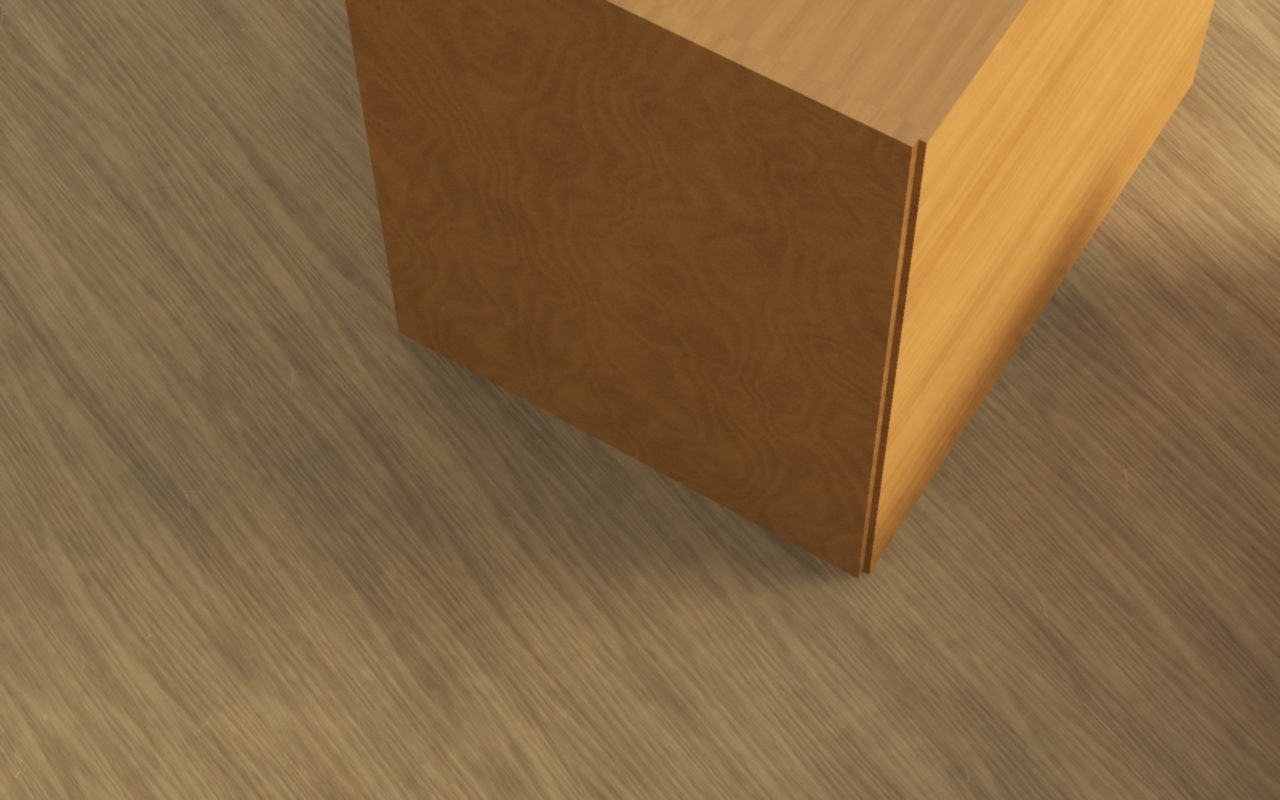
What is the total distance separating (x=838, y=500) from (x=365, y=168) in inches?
13.44

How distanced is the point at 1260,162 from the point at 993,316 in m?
0.238

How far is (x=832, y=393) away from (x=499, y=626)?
215mm

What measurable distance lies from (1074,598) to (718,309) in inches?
9.65

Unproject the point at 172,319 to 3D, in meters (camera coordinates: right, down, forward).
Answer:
(-0.238, -0.041, 1.336)

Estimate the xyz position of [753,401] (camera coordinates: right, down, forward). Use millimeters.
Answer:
(51, 1, 1179)

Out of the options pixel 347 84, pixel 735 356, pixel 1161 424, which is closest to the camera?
pixel 735 356

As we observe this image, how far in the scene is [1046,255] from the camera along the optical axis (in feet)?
4.178

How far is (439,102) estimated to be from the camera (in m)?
1.134

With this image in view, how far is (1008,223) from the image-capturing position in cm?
116.1

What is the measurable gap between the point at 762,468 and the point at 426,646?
0.179 meters

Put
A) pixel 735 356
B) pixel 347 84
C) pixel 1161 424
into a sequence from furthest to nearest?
pixel 347 84 > pixel 1161 424 > pixel 735 356

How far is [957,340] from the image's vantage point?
1181mm

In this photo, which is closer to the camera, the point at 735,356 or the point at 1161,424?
the point at 735,356

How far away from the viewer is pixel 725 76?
999 mm

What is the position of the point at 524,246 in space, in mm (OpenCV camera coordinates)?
(-52, -69, 1189)

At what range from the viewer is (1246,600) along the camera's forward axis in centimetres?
124.5

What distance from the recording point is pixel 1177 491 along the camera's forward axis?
127.7cm

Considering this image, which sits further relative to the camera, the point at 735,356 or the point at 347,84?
the point at 347,84

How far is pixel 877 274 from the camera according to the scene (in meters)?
1.044

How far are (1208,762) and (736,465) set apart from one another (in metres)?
0.256

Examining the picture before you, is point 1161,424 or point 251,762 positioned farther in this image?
point 1161,424

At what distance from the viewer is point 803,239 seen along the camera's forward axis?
1.055 m
